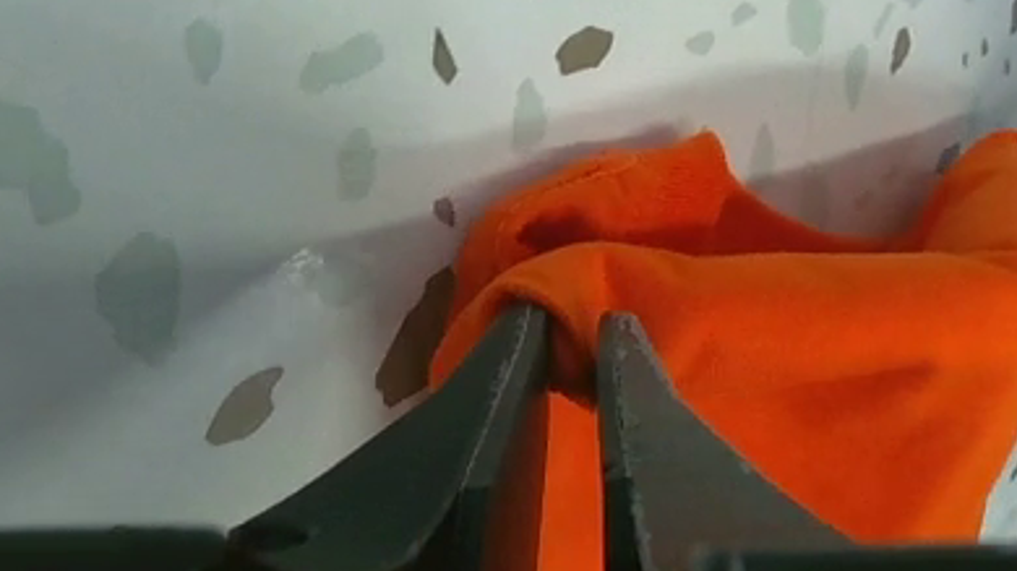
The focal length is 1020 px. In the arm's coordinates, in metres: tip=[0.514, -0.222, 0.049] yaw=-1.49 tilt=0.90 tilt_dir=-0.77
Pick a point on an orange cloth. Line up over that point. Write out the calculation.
Orange cloth: at (867, 368)
Going straight down, the gripper lands at: (429, 254)
Offset right in the picture: about 0.065 m
Offset up in the picture: about -0.027 m
Picture right, in the arm's axes = (cos(yaw), sin(yaw)) = (cos(-1.49), sin(-1.49)) = (0.081, -0.997)
Picture up, in the arm's axes = (-sin(yaw), cos(yaw)) = (0.997, 0.081)
Move = offset right * picture right + offset up * picture up = 0.065 * (0.081, -0.997) + (-0.027) * (0.997, 0.081) = (-0.022, -0.067) m
New position = tip + move = (0.514, -0.222) + (-0.022, -0.067) = (0.492, -0.289) m
Distance to move = sqrt((-0.022)^2 + (-0.067)^2) = 0.071 m
Lined up to begin with (within 0.02 m)? 0.071 >= 0.02, so no
